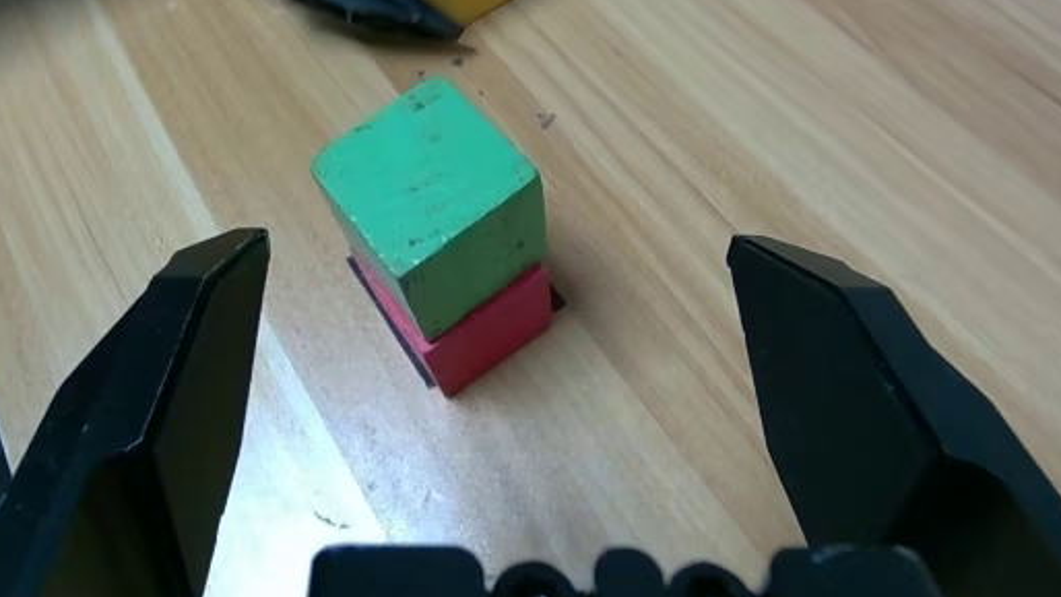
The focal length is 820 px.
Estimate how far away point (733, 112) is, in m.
0.275
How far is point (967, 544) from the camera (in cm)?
8.0
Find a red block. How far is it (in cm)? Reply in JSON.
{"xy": [512, 319], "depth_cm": 22.7}
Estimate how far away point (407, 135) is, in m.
0.194
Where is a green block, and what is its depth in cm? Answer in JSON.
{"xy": [434, 195], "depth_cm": 18.5}
